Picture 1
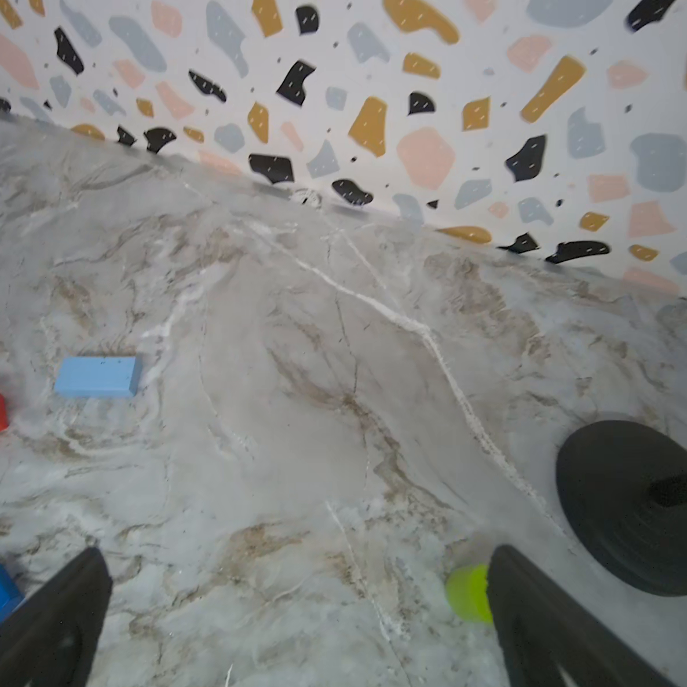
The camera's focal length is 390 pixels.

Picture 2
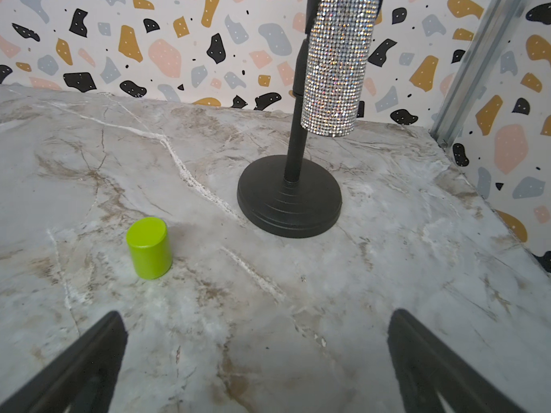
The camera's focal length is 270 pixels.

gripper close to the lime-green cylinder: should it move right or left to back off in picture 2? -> right
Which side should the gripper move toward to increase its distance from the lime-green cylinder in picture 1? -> left
